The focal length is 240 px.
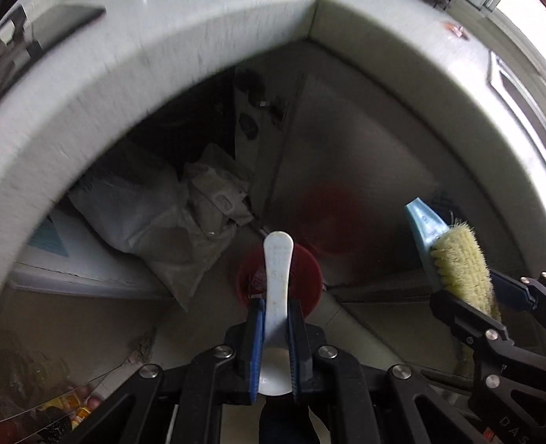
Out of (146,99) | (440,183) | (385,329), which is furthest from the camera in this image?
(385,329)

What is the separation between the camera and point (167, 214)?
42.8cm

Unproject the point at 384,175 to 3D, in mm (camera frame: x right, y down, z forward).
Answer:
(131, -57, 259)

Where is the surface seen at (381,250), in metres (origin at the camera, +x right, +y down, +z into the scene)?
(0.186, 0.045, 0.380)

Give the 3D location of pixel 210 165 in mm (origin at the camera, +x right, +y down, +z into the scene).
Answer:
(-141, -129, 522)

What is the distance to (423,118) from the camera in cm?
16.0

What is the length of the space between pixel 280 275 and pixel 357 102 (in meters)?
0.194

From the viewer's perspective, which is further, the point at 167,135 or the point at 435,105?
the point at 167,135

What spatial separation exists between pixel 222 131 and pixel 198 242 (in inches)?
13.00

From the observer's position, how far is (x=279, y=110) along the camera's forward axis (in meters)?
0.304

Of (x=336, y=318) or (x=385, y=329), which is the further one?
(x=336, y=318)

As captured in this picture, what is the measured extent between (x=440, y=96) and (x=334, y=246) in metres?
0.415

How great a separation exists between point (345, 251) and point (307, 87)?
35.4 cm

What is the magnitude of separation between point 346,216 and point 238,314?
1.828ft

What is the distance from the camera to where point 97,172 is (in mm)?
321

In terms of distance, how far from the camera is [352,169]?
0.976 feet

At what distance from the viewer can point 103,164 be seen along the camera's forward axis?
334 mm

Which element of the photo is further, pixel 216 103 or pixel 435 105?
pixel 216 103

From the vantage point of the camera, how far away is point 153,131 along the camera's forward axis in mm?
423

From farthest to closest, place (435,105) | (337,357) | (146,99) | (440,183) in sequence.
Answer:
(440,183) > (435,105) > (146,99) > (337,357)

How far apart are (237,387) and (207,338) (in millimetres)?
789

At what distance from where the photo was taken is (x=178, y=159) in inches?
19.79

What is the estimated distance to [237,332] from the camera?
9.1 centimetres
